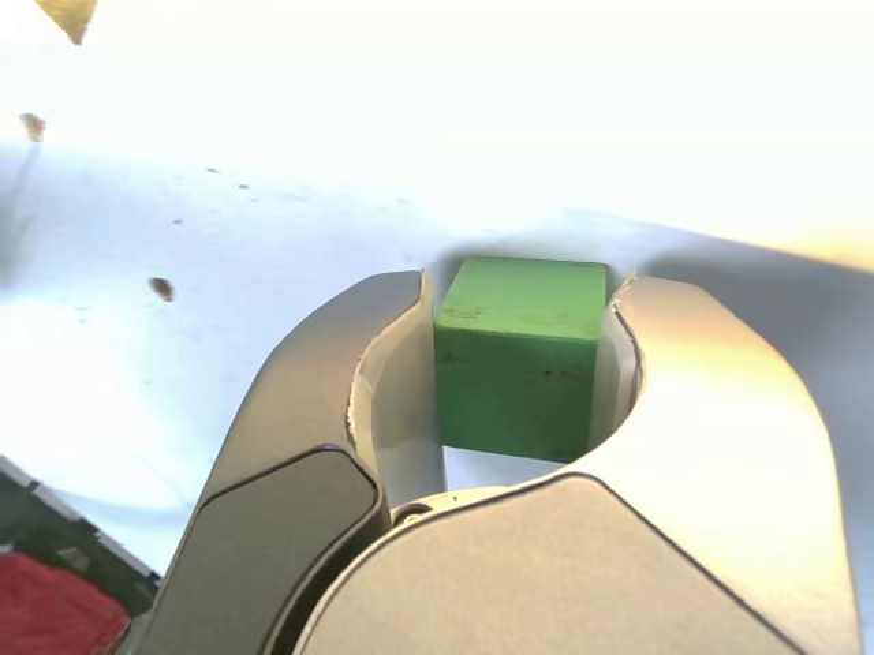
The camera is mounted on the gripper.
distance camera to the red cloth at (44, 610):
116.4 cm
